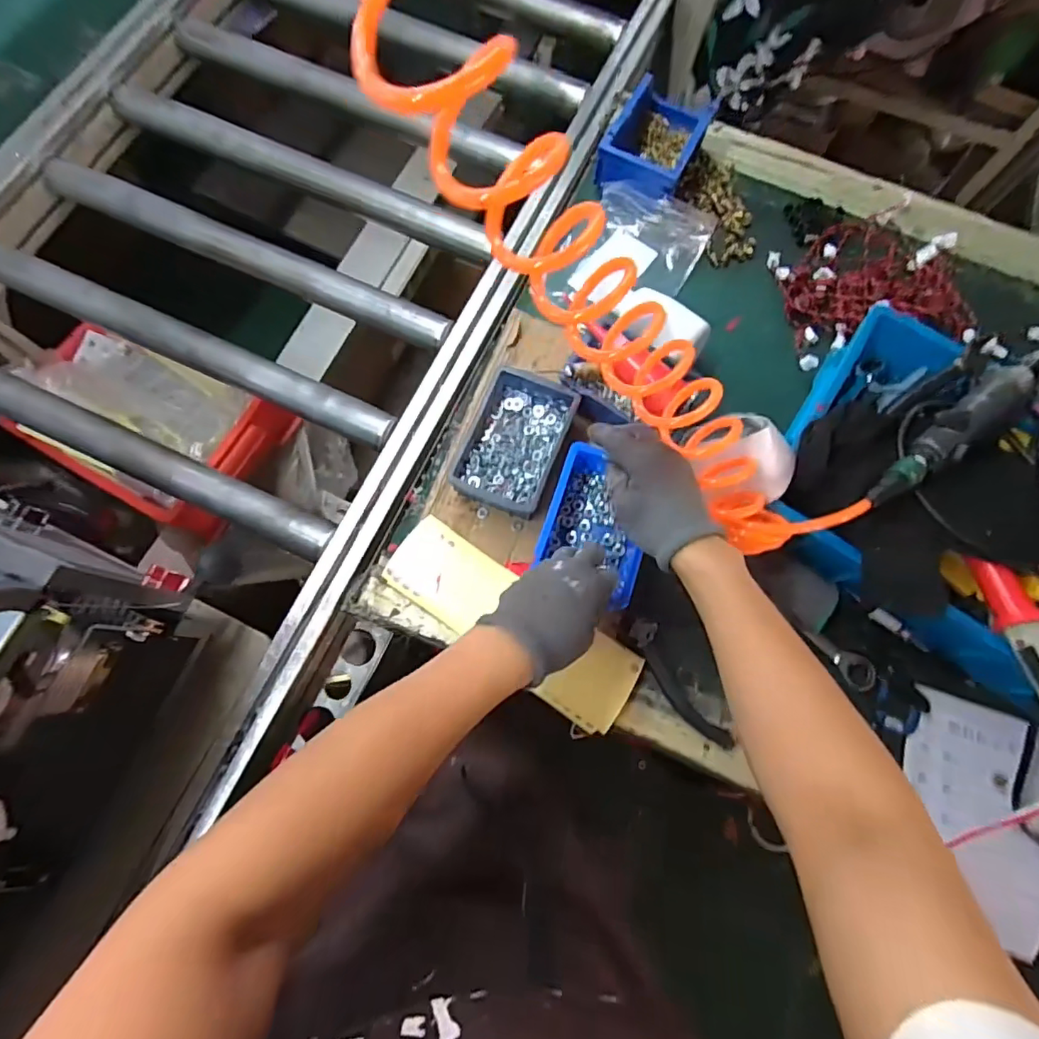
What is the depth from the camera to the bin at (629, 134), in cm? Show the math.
Edge pixels: (650, 78), (599, 187)
True size parallel to the image plane ~ 15.0 cm
Size in the image = sqrt((650 - 599)**2 + (187 - 78)**2) = 120 px
Focal length ~ 540 px
Distance from the camera = focal length * true size / size in the image = 540 * 15.0 / 120 = 67.5 cm
